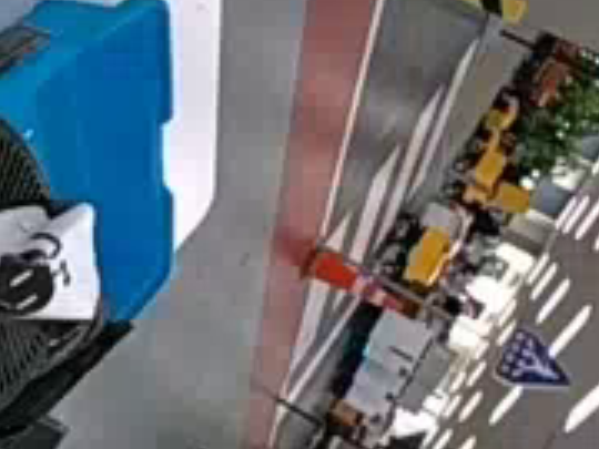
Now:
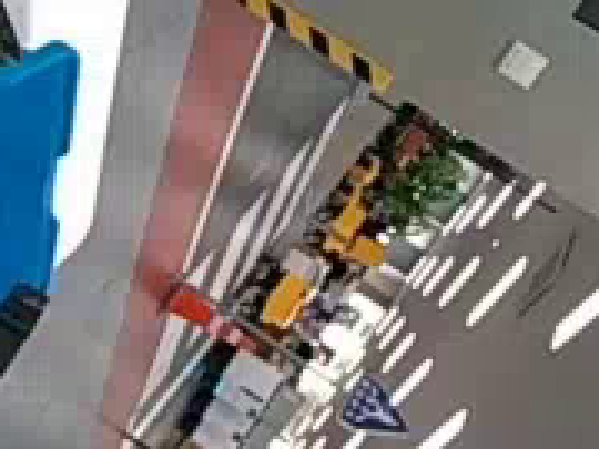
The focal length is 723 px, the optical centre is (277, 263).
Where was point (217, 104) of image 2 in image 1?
[339, 61]
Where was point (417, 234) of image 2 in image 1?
[564, 175]
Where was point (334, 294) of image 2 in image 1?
[479, 246]
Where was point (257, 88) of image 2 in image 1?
[380, 39]
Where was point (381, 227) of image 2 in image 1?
[524, 172]
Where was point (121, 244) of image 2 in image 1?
[254, 214]
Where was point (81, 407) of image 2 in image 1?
[233, 376]
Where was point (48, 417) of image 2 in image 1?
[203, 388]
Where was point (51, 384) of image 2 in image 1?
[203, 356]
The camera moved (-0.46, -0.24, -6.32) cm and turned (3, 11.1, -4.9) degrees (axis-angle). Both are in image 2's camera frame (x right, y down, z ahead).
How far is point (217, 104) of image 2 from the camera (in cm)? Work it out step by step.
Same point in image 1: (339, 61)
Lens distortion: small
With the camera's turn undone = (339, 61) rotated by (-3, -11.1, 4.9) degrees = (214, 101)
Disparity in x = 214 - 217 = -3 px, too small to triangulate
Depth by eye ~ 375.6 cm
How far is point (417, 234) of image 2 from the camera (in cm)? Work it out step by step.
Same point in image 1: (564, 175)
Lens distortion: small
With the camera's turn undone = (564, 175) rotated by (-3, -11.1, 4.9) degrees = (415, 235)
Disparity in x = 415 - 417 = -2 px, too small to triangulate
Depth by eye ~ 1047.5 cm
